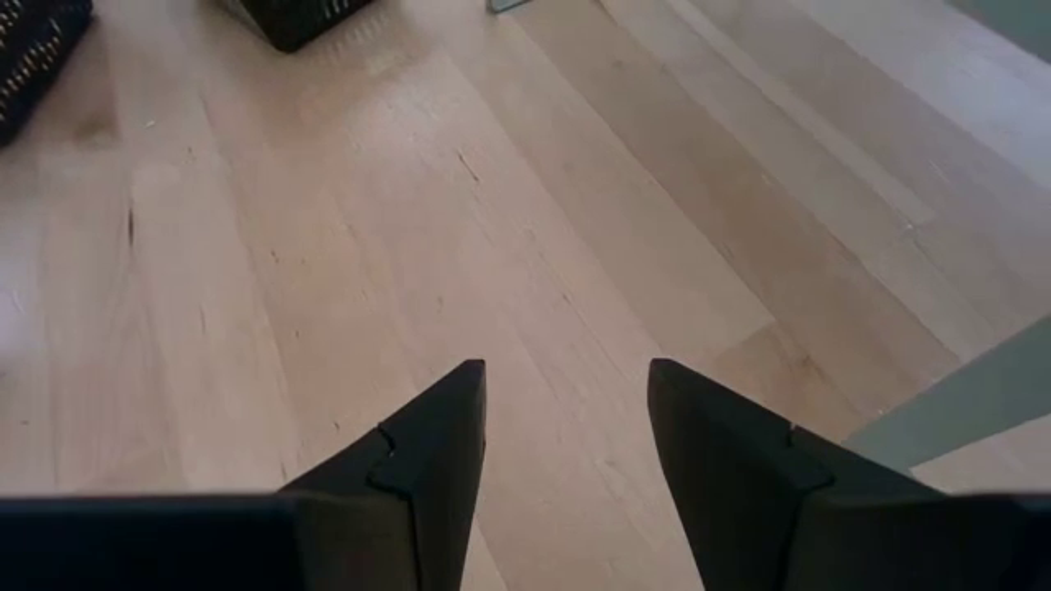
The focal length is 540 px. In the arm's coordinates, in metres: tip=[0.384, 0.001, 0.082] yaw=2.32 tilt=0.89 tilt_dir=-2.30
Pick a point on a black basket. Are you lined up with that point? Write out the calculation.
Black basket: at (30, 59)
Going straight down, the gripper lands at: (583, 477)
Gap right in the image ~ -0.313 m
Gap up in the image ~ 0.236 m
Image right, in the arm's axes = (cos(yaw), sin(yaw)) = (cos(2.32), sin(2.32)) = (-0.681, 0.732)
Image up, in the arm's axes = (-sin(yaw), cos(yaw)) = (-0.732, -0.681)
Move = gap right * image right + gap up * image up = -0.313 * (-0.681, 0.732) + 0.236 * (-0.732, -0.681) = (0.040, -0.390) m
New position = tip + move = (0.384, 0.001) + (0.040, -0.390) = (0.424, -0.389) m
Distance to move = sqrt(0.040**2 + (-0.390)**2) = 0.392 m
Lined up (within 0.02 m)? 0.392 >= 0.02, so no
